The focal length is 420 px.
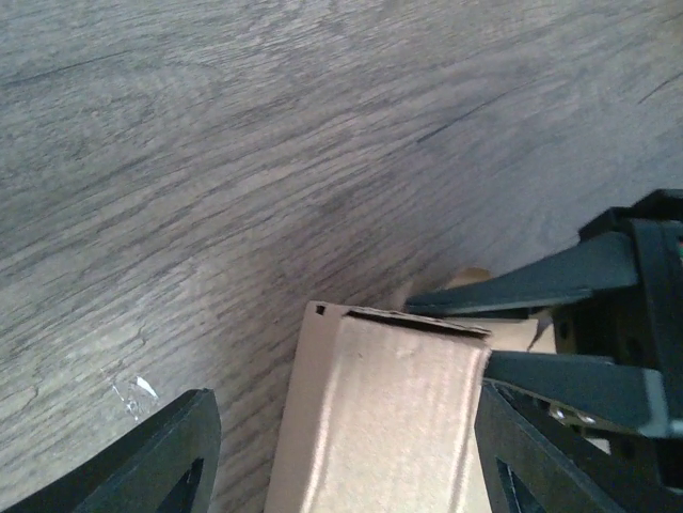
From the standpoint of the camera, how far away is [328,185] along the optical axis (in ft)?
0.727

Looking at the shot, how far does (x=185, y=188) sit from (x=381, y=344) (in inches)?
5.00

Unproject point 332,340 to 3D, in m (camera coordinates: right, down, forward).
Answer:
(-0.004, 0.025, 0.129)

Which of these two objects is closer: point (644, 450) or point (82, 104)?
point (644, 450)

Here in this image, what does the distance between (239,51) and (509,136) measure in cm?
16.9

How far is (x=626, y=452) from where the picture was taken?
15.8cm

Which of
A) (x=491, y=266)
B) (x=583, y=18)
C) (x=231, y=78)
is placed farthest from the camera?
(x=583, y=18)

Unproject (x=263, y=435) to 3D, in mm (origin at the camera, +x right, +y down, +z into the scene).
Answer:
(-41, 86, 205)

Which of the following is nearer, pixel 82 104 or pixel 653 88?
pixel 82 104

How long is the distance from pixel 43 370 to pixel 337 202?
0.505ft

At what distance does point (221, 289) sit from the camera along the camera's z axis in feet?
0.661

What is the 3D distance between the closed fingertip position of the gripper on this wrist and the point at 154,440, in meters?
0.043

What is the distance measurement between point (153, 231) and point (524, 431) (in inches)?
6.91

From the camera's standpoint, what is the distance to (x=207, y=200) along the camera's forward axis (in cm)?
20.1

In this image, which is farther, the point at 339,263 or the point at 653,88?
the point at 653,88

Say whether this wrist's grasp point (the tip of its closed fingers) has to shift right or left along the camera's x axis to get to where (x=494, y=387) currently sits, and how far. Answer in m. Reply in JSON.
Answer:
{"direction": "right", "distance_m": 0.031}

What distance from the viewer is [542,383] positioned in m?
0.136

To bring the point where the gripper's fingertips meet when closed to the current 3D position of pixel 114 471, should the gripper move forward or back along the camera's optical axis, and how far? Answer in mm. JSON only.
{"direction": "back", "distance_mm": 37}

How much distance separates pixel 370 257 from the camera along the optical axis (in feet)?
0.749

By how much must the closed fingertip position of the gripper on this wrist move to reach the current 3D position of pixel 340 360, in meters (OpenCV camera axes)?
(-0.002, -0.005, 0.030)

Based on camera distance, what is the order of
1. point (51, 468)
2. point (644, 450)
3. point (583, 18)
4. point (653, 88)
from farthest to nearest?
1. point (653, 88)
2. point (583, 18)
3. point (51, 468)
4. point (644, 450)

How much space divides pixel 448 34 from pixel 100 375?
0.861ft

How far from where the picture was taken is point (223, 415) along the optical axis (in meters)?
0.199

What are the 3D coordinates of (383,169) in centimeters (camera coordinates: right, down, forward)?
(2.1, -5.0, 23.3)

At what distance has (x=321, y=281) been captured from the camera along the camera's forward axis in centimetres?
21.8

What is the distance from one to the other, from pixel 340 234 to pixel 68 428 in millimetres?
152

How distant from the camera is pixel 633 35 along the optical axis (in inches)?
12.06
